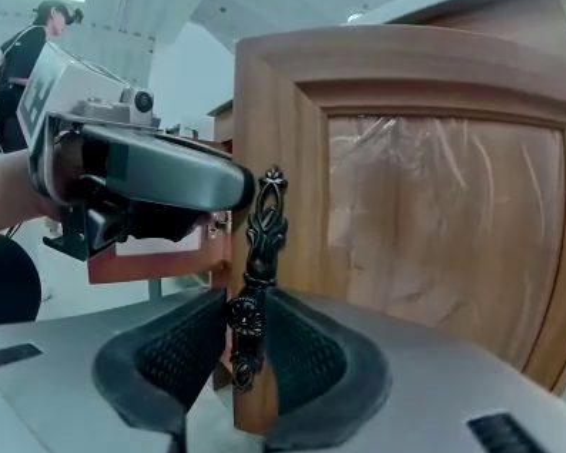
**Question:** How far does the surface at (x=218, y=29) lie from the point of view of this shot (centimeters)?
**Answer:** Estimated at 474.1 cm.

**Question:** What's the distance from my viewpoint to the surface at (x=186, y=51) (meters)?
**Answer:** Looks like 2.671 m.

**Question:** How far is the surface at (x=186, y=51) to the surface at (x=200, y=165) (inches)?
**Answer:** The distance is about 165.6 in.

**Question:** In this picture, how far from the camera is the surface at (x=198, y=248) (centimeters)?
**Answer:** Depth: 44.3 cm.

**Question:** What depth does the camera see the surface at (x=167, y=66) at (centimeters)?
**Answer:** It's roughly 239.8 cm from the lens.

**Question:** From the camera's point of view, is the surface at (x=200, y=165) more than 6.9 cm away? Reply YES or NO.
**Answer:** YES.

